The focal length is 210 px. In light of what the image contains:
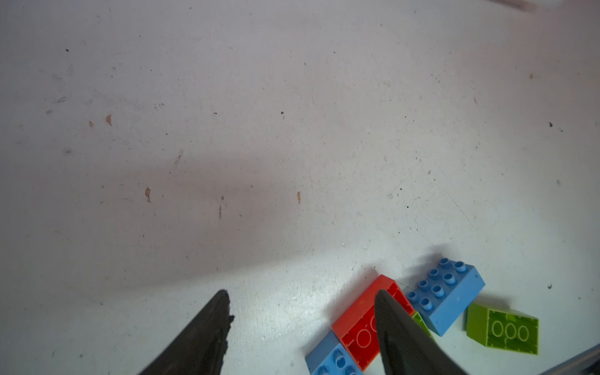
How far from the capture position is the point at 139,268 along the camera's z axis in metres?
0.160

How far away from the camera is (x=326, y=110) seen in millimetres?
210

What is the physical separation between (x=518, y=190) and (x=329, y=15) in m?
0.293

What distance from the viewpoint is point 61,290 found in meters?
0.149

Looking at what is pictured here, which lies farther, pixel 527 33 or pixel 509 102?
pixel 527 33

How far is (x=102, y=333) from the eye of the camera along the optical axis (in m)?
0.151

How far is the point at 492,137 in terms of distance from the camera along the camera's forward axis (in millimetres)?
254

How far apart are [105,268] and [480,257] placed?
0.348m

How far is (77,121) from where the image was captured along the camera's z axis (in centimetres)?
16.3

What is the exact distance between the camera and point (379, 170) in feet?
0.705

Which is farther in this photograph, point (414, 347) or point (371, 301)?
point (371, 301)

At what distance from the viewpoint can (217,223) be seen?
0.577ft

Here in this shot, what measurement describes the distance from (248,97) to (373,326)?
8.43 inches

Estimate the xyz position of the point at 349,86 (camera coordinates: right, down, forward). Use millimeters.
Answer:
(50, -95, 219)

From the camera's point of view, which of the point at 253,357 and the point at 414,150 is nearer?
the point at 253,357

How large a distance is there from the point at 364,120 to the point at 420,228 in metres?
0.119

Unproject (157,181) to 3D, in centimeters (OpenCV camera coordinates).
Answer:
(-11.7, -0.2, 17.0)

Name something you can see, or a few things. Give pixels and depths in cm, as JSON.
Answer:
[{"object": "loose red brick", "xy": [353, 327], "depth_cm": 17.2}, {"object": "bench", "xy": [227, 130], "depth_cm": 18.7}]
